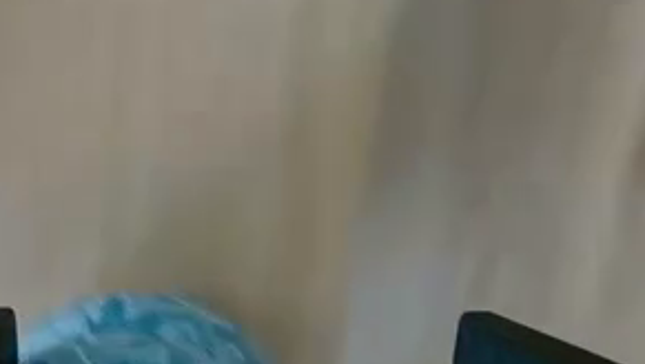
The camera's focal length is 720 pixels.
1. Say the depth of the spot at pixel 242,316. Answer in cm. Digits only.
18.2
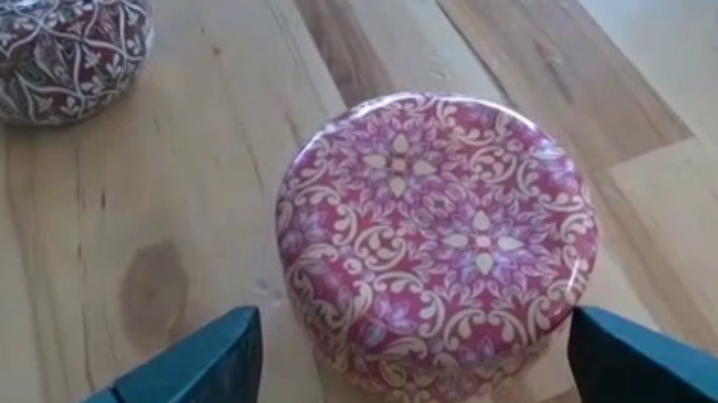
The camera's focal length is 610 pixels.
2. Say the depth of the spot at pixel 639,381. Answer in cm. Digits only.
8.2
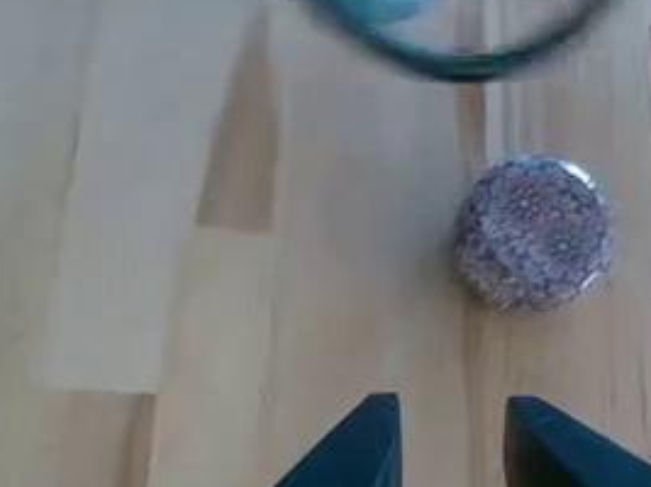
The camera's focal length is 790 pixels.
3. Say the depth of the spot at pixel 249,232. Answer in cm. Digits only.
33.6
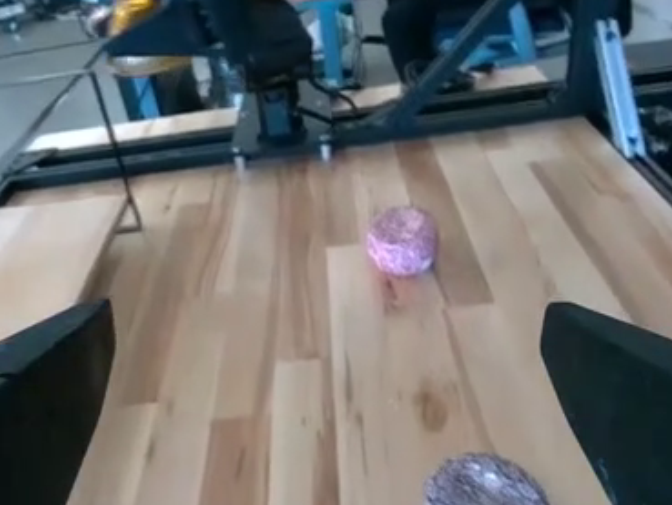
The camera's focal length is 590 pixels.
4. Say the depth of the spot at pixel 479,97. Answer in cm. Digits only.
79.6
